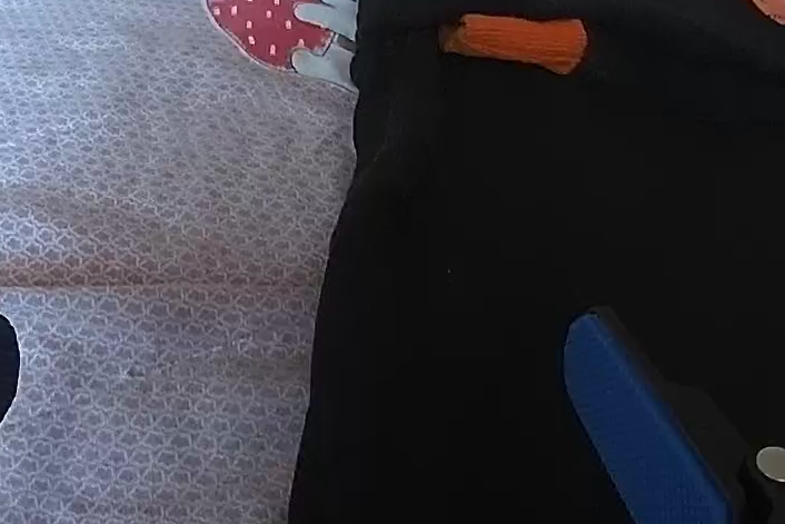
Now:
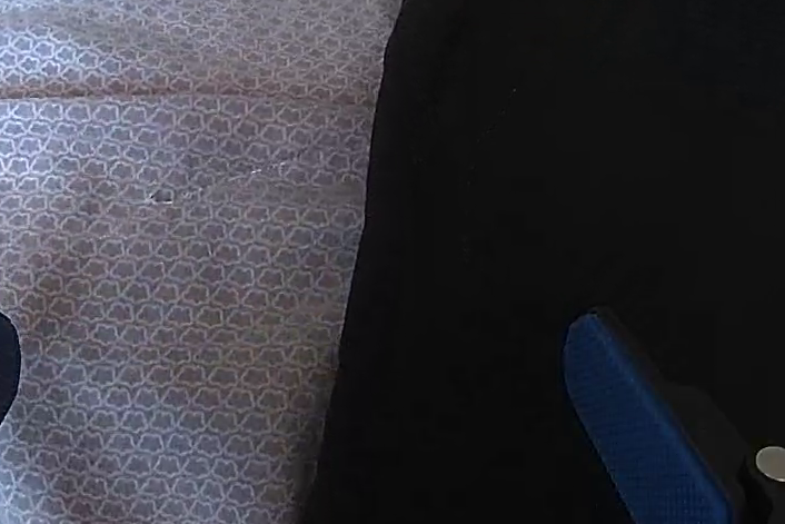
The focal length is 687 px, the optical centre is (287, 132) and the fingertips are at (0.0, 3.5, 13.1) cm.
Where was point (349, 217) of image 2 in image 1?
[298, 392]
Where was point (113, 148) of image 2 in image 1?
[91, 331]
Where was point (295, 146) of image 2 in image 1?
[251, 327]
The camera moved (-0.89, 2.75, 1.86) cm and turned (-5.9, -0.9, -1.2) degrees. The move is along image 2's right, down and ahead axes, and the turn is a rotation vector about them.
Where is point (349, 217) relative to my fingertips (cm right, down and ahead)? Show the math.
Match in image 1: (298, 392)
Lens distortion: too large to triangulate
Depth by eye ≈ 14.3 cm
Right of the camera = (x - centre x) × depth / focal length = (349 - 287) × 14.3 / 687 = 1.3 cm
Down from the camera = (y - centre y) × depth / focal length = (217 - 132) × 14.3 / 687 = 1.8 cm
From the fingertips = (right, down, depth) - fingertips = (1.3, 1.8, 14.3) - (0.0, 3.5, 13.1) = (1.3, -1.7, 1.2) cm
Would closing now pinch that exact spot? no
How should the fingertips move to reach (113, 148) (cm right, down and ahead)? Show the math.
Match in image 1: (91, 331)
Lens distortion: too large to triangulate
Depth by eye ≈ 14.8 cm
Right of the camera = (x - centre x) × depth / focal length = (113 - 287) × 14.8 / 687 = -3.7 cm
Down from the camera = (y - centre y) × depth / focal length = (148 - 132) × 14.8 / 687 = 0.3 cm
From the fingertips = (right, down, depth) - fingertips = (-3.7, 0.3, 14.8) - (0.0, 3.5, 13.1) = (-3.7, -3.2, 1.7) cm
Would closing now pinch that exact spot? no
